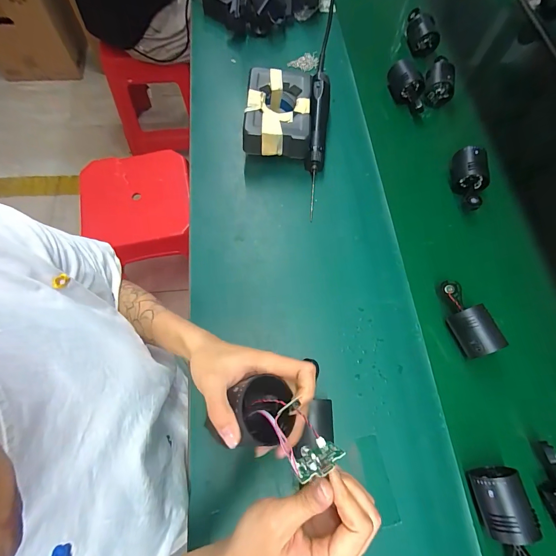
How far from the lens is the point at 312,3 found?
2.386ft

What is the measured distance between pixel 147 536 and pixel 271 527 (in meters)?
0.11

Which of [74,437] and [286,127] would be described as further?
[286,127]

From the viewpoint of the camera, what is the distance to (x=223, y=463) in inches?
15.83

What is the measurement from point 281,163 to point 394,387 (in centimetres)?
41.8

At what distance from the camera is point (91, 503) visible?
0.22 meters

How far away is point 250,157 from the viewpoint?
22.58 inches

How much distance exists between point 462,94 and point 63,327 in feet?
4.36

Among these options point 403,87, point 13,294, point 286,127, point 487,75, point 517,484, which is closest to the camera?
point 13,294

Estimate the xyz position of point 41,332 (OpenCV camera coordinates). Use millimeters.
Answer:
(-168, 39, 224)

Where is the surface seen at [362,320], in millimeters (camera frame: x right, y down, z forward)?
(128, 64, 476)

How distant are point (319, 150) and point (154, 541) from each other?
561 mm

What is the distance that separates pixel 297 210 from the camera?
21.53 inches

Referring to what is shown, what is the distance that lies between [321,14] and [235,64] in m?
0.26

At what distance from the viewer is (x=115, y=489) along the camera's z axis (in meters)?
0.23

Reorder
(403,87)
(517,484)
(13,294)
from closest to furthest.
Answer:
(13,294)
(517,484)
(403,87)

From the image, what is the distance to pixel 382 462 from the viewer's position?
1.351ft

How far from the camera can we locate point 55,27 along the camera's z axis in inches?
61.97

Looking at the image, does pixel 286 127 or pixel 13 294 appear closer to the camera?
pixel 13 294

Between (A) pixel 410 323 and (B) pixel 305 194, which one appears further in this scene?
(B) pixel 305 194

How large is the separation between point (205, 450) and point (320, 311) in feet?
0.81

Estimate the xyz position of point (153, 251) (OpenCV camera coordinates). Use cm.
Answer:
(-33.8, -7.1, 85.5)

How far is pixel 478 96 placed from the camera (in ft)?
3.49
